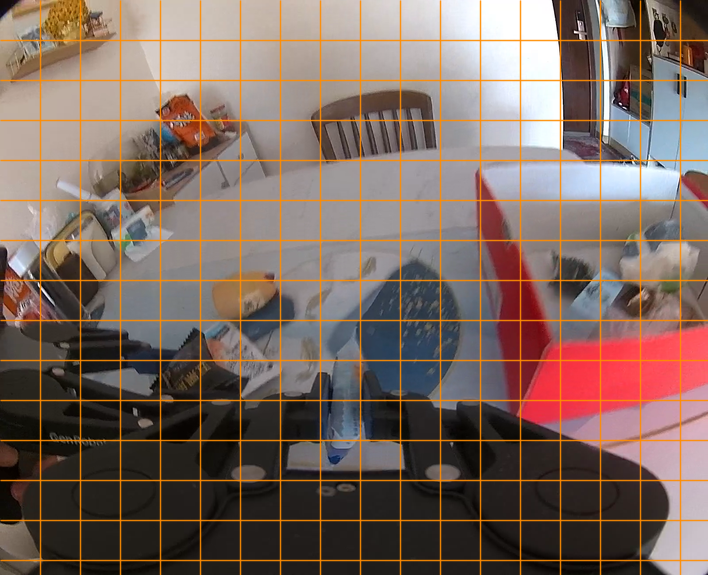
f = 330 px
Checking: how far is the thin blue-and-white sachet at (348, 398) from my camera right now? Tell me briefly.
Roughly 11.6 centimetres from the viewpoint.
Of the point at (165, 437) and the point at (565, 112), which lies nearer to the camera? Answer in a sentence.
I'd say the point at (165, 437).
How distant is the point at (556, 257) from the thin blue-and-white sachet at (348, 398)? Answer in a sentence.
That's roughly 29.5 centimetres.
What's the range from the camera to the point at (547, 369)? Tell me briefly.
15.3 centimetres or so.
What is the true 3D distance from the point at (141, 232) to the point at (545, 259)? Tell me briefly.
About 76.4 centimetres, straight-line.
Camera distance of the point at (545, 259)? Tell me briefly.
Maybe 32.1 centimetres.
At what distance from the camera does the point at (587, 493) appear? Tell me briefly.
Roughly 4.2 centimetres.
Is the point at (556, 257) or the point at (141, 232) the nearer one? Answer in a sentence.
The point at (556, 257) is nearer the lens.
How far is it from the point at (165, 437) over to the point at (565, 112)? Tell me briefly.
approx 332.6 centimetres
